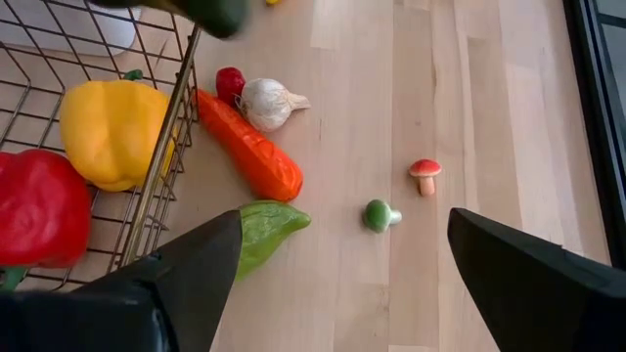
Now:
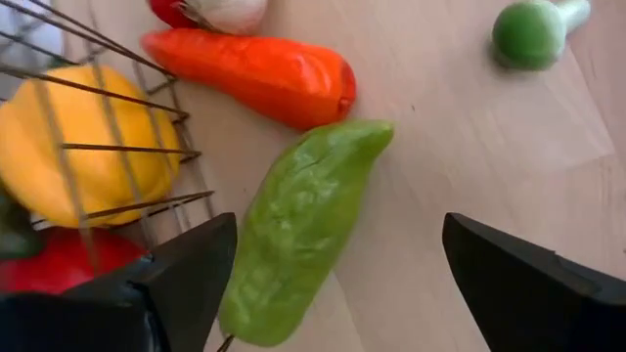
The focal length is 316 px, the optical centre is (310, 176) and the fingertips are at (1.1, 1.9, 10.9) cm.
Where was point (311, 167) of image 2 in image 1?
[267, 218]
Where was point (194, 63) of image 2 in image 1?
[225, 126]
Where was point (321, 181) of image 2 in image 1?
[268, 226]
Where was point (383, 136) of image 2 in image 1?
[305, 222]
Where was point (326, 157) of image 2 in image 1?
[276, 217]
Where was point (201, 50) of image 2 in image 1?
[233, 123]
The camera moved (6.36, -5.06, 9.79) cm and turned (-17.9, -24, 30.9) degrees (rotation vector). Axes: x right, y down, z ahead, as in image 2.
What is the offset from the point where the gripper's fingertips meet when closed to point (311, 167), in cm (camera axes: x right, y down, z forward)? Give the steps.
Match in image 1: (267, 218)
Lens distortion: small
With the camera's turn undone = (267, 218) rotated by (17.9, 24, -30.9) degrees = (399, 102)
Disparity in x = 399 − 311 = 88 px
Pixels from centre = 399 − 310 = 89 px
Depth = (focal length × move right − pixels from centre × move ahead) ÷ disparity = (316 × 6.36 − 89 × 9.79) ÷ 88 = (2009.76 − 871.31) ÷ 88 = 1138.45 ÷ 88 = 12.9 cm
Right of the camera = (x − centre x) × depth ÷ focal length = (311 − 310) × 12.9 ÷ 316 = 0.0 cm
Down from the camera = (y − centre y) × depth ÷ focal length = (167 − 176) × 12.9 ÷ 316 = -0.4 cm
From the fingertips = (right, down, depth) − fingertips = (0.0, -0.4, 12.9) − (1.1, 1.9, 10.9) = (-1.1, -2.3, 2.0) cm
If I closed now, would that point be between the fingertips? no
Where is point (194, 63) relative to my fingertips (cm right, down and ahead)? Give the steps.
Match in image 1: (225, 126)
Lens distortion: small
With the camera's turn undone = (225, 126) rotated by (17.9, 24, -30.9) degrees = (311, 43)
Disparity in x = 311 − 194 = 117 px
Pixels from centre = 311 − 310 = 1 px
Depth = (focal length × move right − pixels from centre × move ahead) ÷ disparity = (316 × 6.36 − 1 × 9.79) ÷ 117 = (2009.76 − 9.79) ÷ 117 = 1999.97 ÷ 117 = 17.1 cm
Right of the camera = (x − centre x) × depth ÷ focal length = (194 − 310) × 17.1 ÷ 316 = -6.3 cm
Down from the camera = (y − centre y) × depth ÷ focal length = (63 − 176) × 17.1 ÷ 316 = -6.1 cm
From the fingertips = (right, down, depth) − fingertips = (-6.3, -6.1, 17.1) − (1.1, 1.9, 10.9) = (-7.4, -8.0, 6.2) cm
If I closed now, would that point be between the fingertips? no
